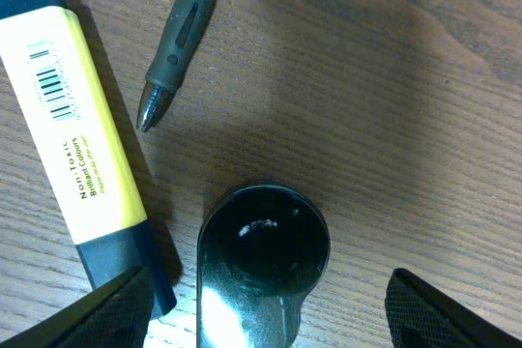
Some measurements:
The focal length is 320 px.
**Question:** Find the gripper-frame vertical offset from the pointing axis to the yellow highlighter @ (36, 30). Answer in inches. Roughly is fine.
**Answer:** Up by 3 inches

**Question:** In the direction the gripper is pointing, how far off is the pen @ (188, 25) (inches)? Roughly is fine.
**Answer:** Approx. 2 inches

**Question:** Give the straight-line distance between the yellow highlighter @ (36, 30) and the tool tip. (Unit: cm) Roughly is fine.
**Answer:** Approx. 11 centimeters

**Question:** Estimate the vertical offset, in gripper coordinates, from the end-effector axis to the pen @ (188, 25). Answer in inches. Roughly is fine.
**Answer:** Up by 3 inches

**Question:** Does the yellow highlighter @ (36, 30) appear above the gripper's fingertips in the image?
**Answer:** Yes

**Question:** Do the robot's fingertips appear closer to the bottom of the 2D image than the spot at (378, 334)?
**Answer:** No

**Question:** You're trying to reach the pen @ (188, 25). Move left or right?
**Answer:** Left

